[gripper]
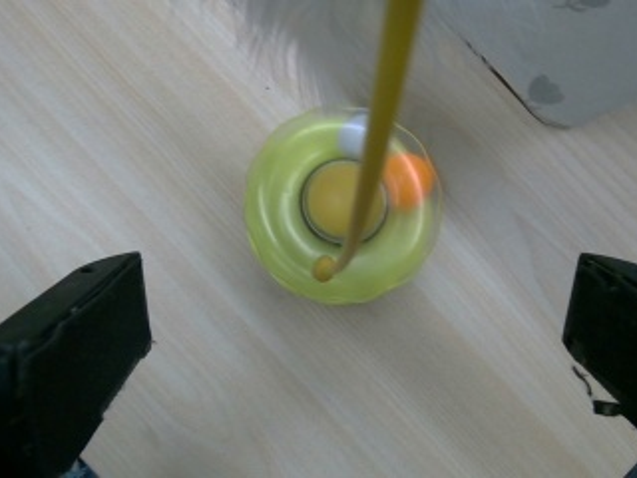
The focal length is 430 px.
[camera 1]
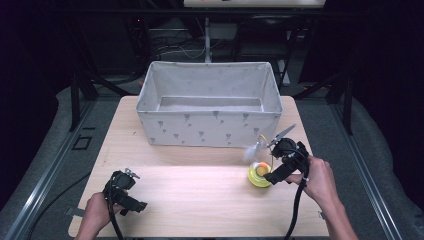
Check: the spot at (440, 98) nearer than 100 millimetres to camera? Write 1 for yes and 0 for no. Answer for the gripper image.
0

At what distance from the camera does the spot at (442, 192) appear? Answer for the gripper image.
241 millimetres, roughly.

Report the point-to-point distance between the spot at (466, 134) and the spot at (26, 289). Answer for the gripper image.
~252 millimetres

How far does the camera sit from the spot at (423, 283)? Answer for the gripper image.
Roughly 237 millimetres from the viewpoint.

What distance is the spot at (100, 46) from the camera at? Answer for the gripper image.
Somewhere near 235 millimetres.

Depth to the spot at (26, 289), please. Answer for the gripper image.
It's about 225 millimetres away.

